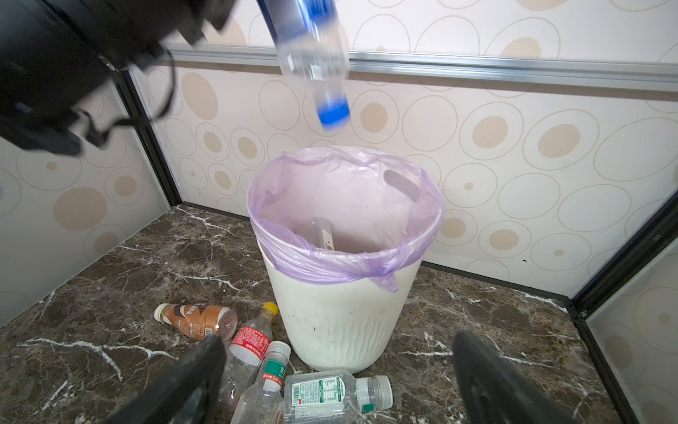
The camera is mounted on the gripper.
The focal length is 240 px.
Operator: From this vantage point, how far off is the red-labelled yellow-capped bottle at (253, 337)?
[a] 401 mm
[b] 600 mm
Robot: a
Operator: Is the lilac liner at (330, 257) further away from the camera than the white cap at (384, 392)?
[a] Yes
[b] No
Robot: b
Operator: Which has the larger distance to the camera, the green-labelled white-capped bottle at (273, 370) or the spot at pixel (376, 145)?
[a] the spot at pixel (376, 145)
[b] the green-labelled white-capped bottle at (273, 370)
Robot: a
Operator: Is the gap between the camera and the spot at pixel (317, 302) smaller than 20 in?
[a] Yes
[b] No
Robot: a
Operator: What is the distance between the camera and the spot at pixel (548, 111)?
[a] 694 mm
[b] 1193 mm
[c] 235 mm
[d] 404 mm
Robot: d
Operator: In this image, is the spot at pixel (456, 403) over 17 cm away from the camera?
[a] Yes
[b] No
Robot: a
